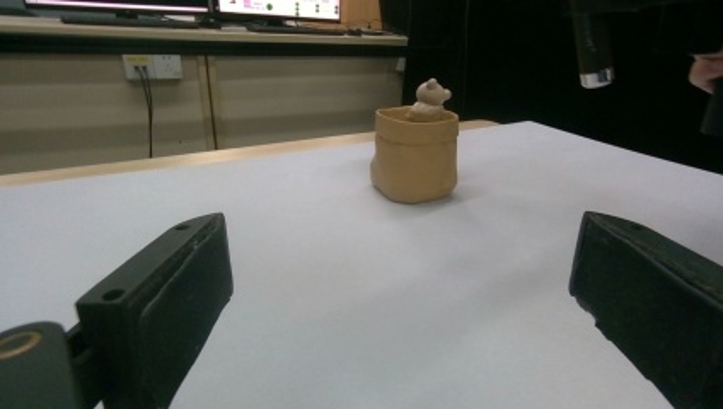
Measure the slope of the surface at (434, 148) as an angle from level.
89 deg
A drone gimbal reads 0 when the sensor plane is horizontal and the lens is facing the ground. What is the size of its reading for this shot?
63 deg
